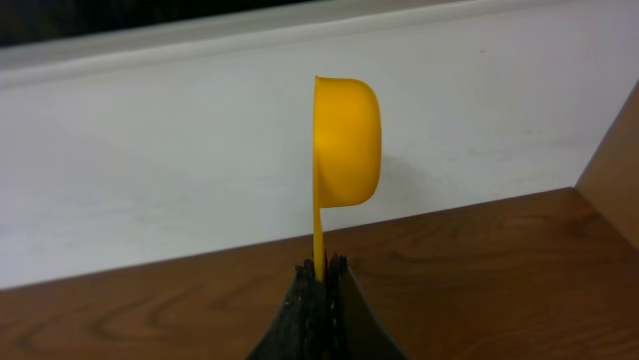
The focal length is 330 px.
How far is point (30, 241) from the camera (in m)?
0.508
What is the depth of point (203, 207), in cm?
51.8
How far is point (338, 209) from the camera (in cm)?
56.9
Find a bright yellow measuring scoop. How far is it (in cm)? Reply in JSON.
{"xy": [346, 126], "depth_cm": 10.9}
